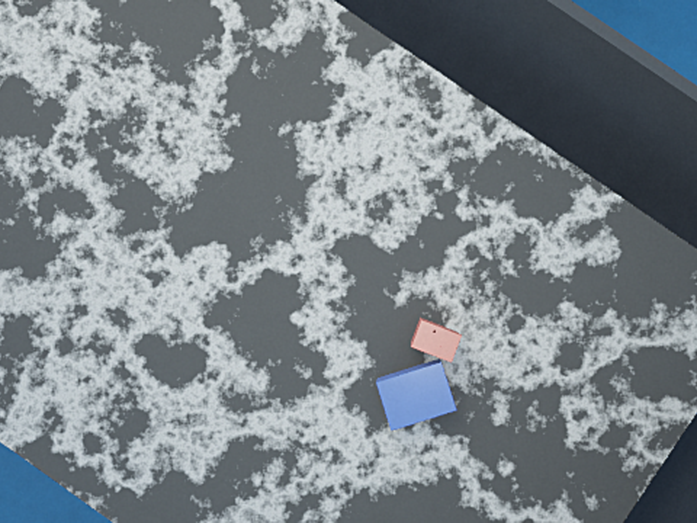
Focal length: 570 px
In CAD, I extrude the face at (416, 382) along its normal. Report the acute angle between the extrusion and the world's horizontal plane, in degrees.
90 deg
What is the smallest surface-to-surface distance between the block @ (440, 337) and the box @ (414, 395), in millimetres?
7 mm
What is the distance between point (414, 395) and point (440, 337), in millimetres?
105 mm
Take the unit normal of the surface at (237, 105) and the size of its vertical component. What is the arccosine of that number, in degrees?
0 deg
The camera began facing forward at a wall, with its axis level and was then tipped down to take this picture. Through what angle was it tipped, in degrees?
84 deg
